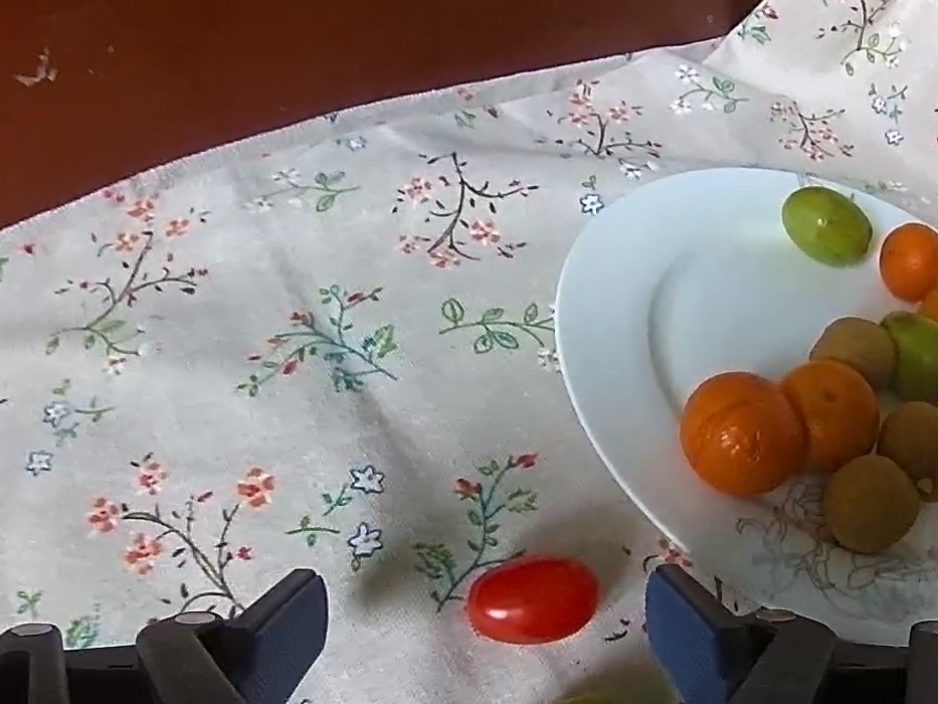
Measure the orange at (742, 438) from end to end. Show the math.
Physical size ≈ 3.4 cm
Opposite edges: (704, 380), (775, 487)
Apparent size = √((775 − 704)² + (487 − 380)²) = 128 px
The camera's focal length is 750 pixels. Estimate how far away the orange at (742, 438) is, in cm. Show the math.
Depth = focal length × physical size ÷ apparent size = 750 × 3.4 ÷ 128 = 19.9 cm
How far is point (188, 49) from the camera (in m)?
0.24
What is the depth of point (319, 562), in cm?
18.5
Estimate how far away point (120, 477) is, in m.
0.20
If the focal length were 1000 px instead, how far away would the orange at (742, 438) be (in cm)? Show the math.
Depth = focal length × physical size ÷ apparent size = 1000 × 3.4 ÷ 128 = 26.6 cm
